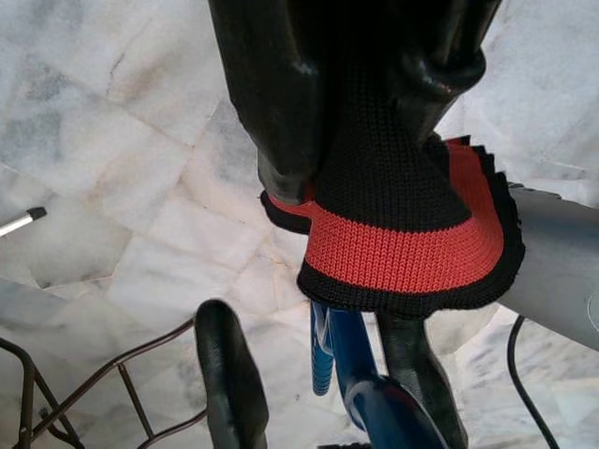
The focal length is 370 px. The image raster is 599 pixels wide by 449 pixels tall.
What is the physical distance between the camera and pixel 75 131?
765 mm

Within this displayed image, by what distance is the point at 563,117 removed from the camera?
0.79 metres

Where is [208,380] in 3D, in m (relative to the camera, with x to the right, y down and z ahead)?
(-0.036, 0.058, 0.144)

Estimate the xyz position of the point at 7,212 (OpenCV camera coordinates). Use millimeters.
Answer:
(-688, -47, 856)

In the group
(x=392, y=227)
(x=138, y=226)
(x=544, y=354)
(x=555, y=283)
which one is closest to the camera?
(x=392, y=227)

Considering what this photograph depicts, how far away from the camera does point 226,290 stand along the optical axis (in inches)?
39.48

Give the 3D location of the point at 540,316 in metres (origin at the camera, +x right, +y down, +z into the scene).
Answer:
(0.141, 0.049, 0.214)

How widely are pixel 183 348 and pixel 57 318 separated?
360 millimetres

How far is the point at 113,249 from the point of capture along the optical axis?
3.011 feet

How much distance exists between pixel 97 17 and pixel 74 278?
633 mm

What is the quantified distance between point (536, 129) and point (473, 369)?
76.7cm

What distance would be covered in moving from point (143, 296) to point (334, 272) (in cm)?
104.5

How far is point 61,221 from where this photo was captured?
87.3 cm

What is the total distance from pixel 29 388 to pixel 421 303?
1.08 m

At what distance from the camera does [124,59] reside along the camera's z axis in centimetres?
69.8

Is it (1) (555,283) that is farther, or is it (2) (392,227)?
(1) (555,283)

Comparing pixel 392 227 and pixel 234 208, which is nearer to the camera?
pixel 392 227

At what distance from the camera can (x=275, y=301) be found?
1036 mm

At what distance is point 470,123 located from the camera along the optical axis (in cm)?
79.0

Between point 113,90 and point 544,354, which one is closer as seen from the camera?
point 113,90

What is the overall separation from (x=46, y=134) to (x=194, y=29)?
0.39 metres

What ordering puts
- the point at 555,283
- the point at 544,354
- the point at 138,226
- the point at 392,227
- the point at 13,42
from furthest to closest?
1. the point at 544,354
2. the point at 138,226
3. the point at 13,42
4. the point at 555,283
5. the point at 392,227

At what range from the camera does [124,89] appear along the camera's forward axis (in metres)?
0.73
